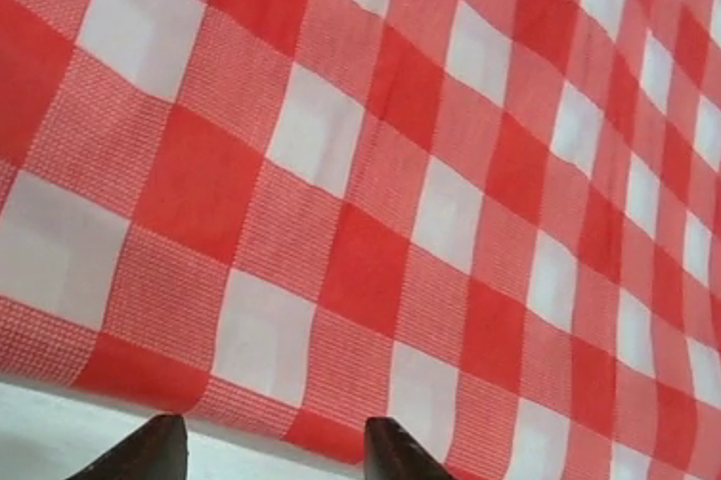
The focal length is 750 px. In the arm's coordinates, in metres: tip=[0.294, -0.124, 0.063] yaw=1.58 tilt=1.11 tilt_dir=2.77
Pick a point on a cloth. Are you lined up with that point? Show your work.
Cloth: at (299, 159)
Going straight down, the gripper lands at: (190, 430)
Gap right in the picture ≈ 0.034 m
Gap up in the picture ≈ 0.076 m
Picture right, in the arm's axes = (cos(yaw), sin(yaw)) = (cos(1.58), sin(1.58)) = (-0.009, 1.000)
Picture up, in the arm's axes = (-sin(yaw), cos(yaw)) = (-1.000, -0.009)
Move = gap right × picture right + gap up × picture up = 0.034 × (-0.009, 1.000) + 0.076 × (-1.000, -0.009) = (-0.076, 0.033) m
Goal = tip + move = (0.294, -0.124) + (-0.076, 0.033) = (0.218, -0.091) m
Length of the move = √((-0.076)² + 0.033²) = 0.083 m
Lined up (within 0.02 m)? 0.083 ≥ 0.02, so no
